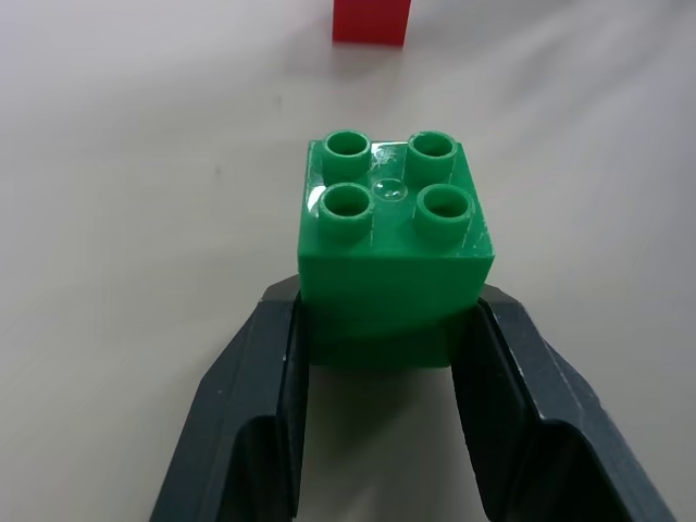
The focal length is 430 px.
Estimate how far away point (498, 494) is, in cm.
6.7
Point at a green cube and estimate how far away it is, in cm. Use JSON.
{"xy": [395, 250], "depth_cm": 7.1}
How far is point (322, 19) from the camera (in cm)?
20.6
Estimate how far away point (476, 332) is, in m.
0.08
